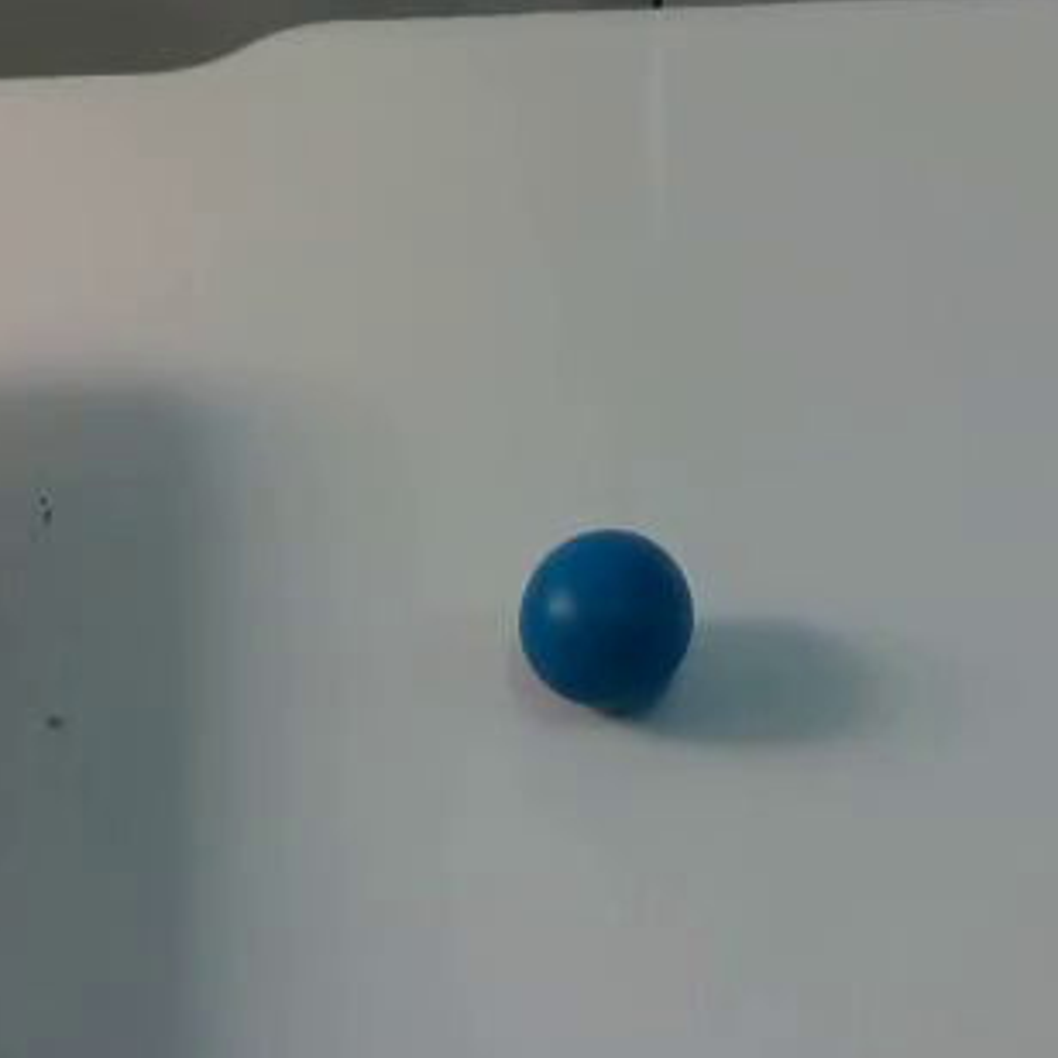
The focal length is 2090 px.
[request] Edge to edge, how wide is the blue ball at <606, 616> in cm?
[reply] 4.2 cm
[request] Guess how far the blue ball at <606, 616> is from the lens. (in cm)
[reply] 50.2 cm
